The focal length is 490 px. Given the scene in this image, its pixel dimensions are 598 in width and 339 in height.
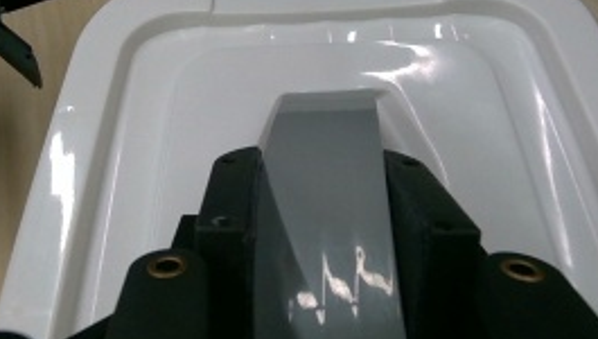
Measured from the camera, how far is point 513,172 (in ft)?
0.468

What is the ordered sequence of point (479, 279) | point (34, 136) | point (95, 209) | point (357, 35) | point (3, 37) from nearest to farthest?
point (479, 279)
point (95, 209)
point (357, 35)
point (3, 37)
point (34, 136)

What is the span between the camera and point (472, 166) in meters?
0.144

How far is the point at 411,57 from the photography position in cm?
16.7

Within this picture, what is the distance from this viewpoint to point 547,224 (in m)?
0.131

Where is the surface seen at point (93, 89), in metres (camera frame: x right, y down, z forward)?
(-0.061, -0.024, 0.141)

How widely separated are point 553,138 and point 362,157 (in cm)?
8.2

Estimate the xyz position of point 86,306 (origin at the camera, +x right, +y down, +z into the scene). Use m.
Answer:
(-0.048, 0.031, 0.109)

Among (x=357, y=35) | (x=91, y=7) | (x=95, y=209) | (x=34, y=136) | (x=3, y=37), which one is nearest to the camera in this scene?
(x=95, y=209)

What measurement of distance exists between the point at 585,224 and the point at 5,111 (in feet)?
1.372

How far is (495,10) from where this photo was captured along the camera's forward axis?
0.560 ft

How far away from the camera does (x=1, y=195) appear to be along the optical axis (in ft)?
1.142

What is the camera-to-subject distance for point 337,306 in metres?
0.077

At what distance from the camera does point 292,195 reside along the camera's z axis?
0.288 feet

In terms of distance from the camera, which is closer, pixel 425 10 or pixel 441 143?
pixel 441 143

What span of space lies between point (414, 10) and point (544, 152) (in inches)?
2.50

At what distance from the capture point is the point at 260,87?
0.160 meters

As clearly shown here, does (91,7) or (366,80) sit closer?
(366,80)

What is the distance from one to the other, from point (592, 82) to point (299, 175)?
0.103m

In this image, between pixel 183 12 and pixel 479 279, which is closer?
pixel 479 279

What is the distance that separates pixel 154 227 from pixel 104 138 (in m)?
0.029

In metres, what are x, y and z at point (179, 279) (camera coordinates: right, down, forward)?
(-0.017, 0.015, 0.067)

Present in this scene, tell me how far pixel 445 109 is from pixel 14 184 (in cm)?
32.7
